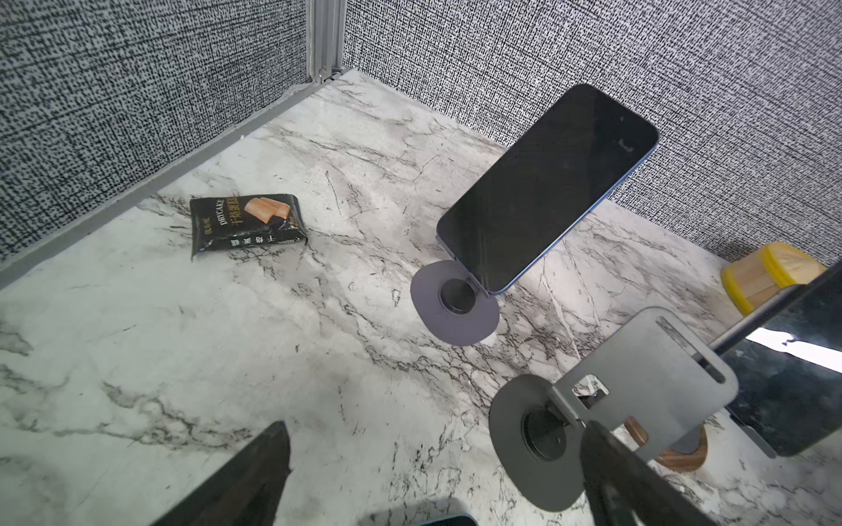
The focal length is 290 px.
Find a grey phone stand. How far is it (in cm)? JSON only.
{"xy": [668, 380], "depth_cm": 15.7}
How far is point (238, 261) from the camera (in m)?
0.221
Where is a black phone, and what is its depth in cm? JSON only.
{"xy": [586, 145], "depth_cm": 19.5}
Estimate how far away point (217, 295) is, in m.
0.203
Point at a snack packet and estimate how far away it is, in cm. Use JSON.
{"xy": [241, 222], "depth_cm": 21.8}
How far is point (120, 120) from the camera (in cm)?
25.8
